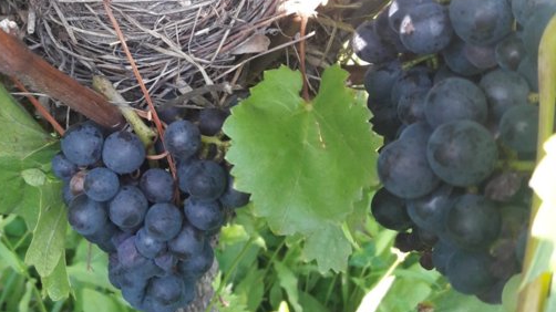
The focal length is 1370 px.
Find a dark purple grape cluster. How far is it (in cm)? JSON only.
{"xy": [150, 206], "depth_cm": 48.6}
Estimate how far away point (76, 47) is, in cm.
52.7
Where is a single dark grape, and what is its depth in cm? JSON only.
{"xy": [462, 153], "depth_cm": 36.9}
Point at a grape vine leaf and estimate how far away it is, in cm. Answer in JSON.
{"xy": [304, 156], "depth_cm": 46.1}
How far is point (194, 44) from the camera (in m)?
0.522
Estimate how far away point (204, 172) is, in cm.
47.6
